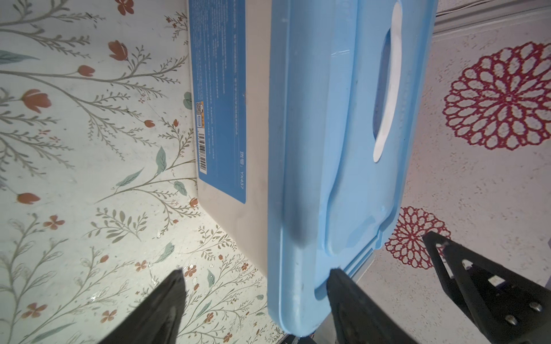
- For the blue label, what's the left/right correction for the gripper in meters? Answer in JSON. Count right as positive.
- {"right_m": -0.029}
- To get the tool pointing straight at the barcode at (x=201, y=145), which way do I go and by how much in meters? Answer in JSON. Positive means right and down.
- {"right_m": -0.059, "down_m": -0.018}
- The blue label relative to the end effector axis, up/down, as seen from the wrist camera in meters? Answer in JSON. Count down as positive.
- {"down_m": -0.119}
